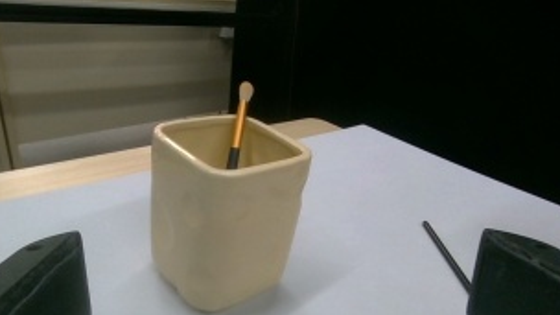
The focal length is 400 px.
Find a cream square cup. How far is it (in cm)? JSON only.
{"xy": [225, 212], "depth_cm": 22.2}
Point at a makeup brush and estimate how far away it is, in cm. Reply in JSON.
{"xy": [247, 89], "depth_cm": 28.7}
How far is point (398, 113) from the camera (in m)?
1.22
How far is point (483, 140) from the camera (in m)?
1.06
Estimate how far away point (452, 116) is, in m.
1.10
